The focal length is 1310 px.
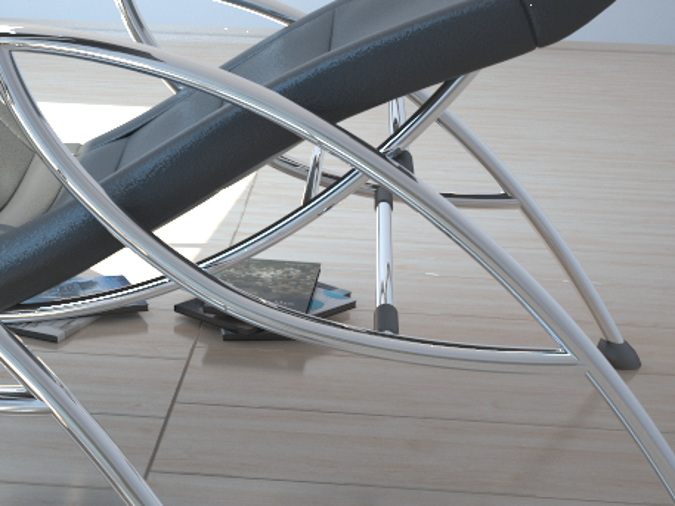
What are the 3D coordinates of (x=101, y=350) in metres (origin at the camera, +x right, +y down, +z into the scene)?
(-0.42, 0.17, 2.33)

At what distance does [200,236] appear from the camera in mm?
3040

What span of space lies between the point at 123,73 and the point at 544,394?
3.30 m

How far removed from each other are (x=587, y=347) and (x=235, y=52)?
441cm

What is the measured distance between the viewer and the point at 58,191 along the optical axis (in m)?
2.08

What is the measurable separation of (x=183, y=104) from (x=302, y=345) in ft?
1.77

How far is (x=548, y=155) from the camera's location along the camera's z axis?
4040 millimetres

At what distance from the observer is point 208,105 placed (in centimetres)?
206

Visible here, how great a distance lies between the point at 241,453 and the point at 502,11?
2.67 ft

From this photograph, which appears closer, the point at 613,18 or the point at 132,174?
the point at 132,174

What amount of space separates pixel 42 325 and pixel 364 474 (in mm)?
776

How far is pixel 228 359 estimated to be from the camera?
7.62ft

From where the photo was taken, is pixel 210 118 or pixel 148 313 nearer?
pixel 210 118

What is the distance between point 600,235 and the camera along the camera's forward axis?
3.21 metres

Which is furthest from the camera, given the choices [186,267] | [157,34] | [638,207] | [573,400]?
[157,34]

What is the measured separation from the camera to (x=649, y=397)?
2.25 m

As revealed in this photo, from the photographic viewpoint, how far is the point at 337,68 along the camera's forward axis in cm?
153

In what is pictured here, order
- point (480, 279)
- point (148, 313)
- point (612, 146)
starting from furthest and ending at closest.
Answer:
point (612, 146) → point (480, 279) → point (148, 313)

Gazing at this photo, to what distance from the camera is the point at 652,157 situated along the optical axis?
13.4ft

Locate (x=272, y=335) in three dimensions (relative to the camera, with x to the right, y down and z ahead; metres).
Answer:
(-0.12, 0.15, 2.42)

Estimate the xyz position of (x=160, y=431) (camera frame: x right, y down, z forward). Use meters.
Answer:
(-0.28, 0.28, 2.02)

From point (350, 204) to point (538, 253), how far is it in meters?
0.56
